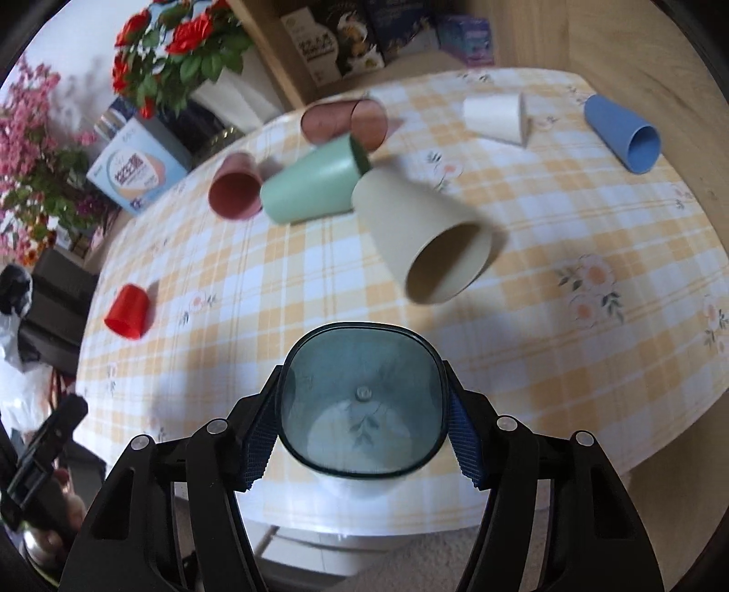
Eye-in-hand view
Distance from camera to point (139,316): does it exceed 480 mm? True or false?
false
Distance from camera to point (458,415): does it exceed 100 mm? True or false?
false
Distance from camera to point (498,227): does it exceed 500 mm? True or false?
false
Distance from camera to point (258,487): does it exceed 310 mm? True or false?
false
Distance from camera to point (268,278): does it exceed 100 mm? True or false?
true
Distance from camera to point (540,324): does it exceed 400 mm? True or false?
false
